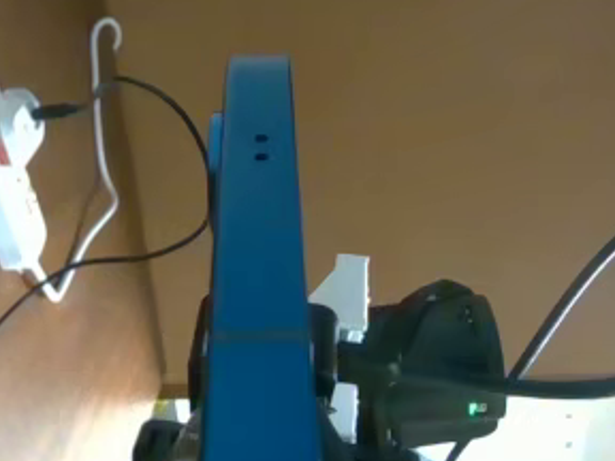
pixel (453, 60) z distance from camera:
91.6 cm
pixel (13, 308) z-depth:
59.3 cm
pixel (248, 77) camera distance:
12.3 cm
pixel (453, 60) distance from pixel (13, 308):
62.4 cm
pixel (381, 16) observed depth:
89.9 cm
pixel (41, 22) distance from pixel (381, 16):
42.8 cm
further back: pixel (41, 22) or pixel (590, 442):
pixel (590, 442)
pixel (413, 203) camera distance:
98.4 cm
